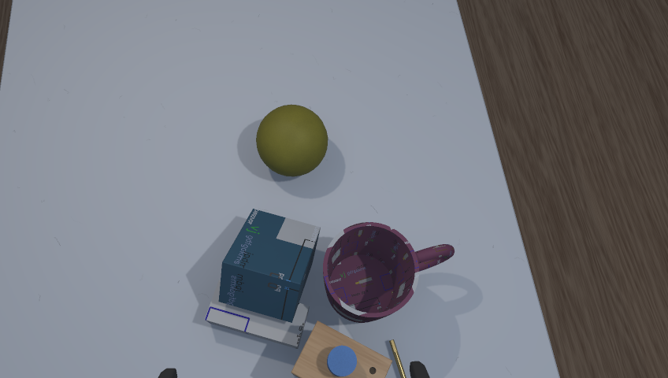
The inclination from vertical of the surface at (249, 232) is 56°.
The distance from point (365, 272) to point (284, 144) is 13.6cm.
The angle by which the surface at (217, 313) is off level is 0°.
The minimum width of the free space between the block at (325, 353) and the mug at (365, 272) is 1.6cm.
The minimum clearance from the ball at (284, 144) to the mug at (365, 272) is 7.6cm.
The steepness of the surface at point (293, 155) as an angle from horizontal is 51°.
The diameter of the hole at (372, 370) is 0.5cm.
